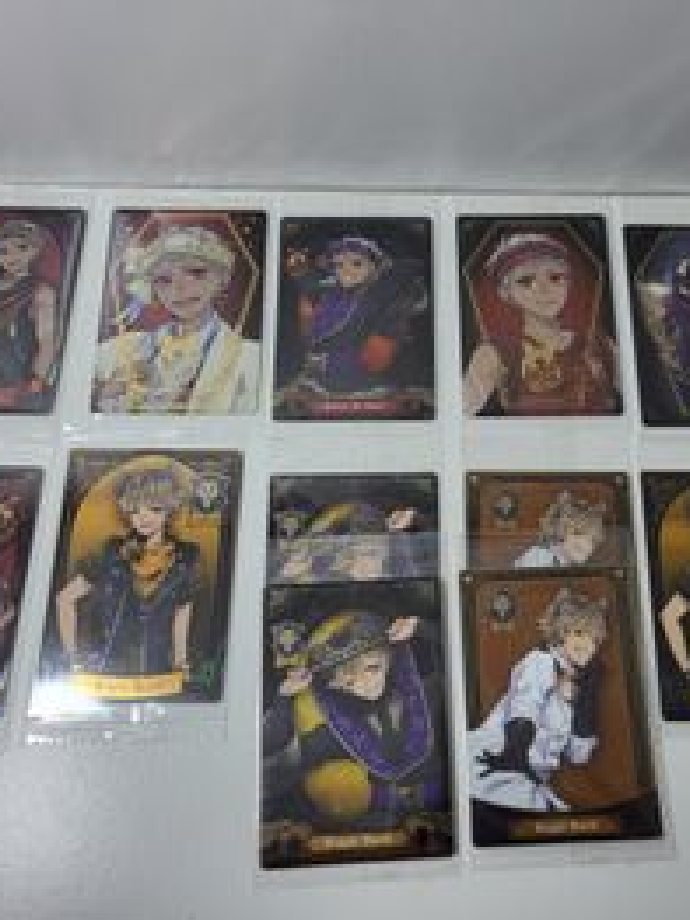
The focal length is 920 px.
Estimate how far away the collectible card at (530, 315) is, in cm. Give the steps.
Edges: (540, 215), (540, 415)
True span ≈ 7.6 cm
Apparent span = 415 − 215 = 200 px
Depth = focal length × true span / apparent span = 920 × 7.6 / 200 = 35.0 cm
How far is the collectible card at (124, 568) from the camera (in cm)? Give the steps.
Edges: (145, 449), (119, 717)
True span ≈ 9.1 cm
Apparent span = √((145 − 119)² + (717 − 449)²) = 269 px
Depth = focal length × true span / apparent span = 920 × 9.1 / 269 = 31.1 cm
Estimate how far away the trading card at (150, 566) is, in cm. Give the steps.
Edges: (145, 449), (120, 712)
True span ≈ 8.9 cm
Apparent span = √((145 − 120)² + (712 − 449)²) = 264 px
Depth = focal length × true span / apparent span = 920 × 8.9 / 264 = 31.0 cm
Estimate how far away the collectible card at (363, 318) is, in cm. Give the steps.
Edges: (353, 216), (353, 419)
True span ≈ 7.6 cm
Apparent span = 419 − 216 = 203 px
Depth = focal length × true span / apparent span = 920 × 7.6 / 203 = 34.4 cm
